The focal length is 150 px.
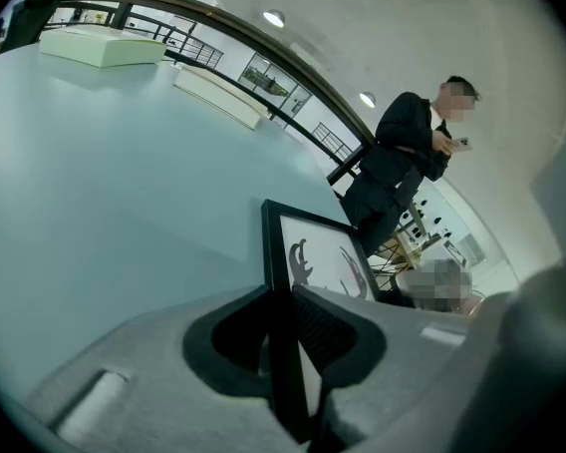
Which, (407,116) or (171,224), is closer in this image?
(171,224)

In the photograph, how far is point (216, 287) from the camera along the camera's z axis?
0.091 meters

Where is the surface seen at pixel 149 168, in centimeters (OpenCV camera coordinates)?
(-11.4, -4.8, 9.7)

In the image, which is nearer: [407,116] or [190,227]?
[190,227]

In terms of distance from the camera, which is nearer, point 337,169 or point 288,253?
point 288,253

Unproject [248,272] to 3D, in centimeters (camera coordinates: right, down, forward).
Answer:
(-2.6, 3.6, 11.2)

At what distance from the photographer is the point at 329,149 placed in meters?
0.729

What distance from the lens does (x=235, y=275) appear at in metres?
0.104

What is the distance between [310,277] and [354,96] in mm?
5997

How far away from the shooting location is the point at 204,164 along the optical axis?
144mm

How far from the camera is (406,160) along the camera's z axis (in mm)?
575

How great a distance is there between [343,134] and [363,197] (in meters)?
5.301

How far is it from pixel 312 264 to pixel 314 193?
189 millimetres

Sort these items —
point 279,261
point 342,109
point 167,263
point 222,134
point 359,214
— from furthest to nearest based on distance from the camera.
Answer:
point 359,214
point 342,109
point 222,134
point 279,261
point 167,263

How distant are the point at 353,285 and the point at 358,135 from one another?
793mm

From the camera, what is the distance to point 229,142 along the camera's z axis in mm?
204

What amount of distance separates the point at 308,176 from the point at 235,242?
0.280 metres

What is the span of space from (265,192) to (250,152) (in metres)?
0.091

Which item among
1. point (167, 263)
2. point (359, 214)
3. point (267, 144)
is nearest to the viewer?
point (167, 263)

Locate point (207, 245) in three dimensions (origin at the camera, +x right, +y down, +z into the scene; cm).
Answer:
(-5.5, 1.5, 10.3)

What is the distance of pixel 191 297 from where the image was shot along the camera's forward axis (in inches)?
3.08

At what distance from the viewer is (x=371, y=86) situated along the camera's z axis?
295.8cm

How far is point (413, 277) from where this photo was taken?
133 millimetres
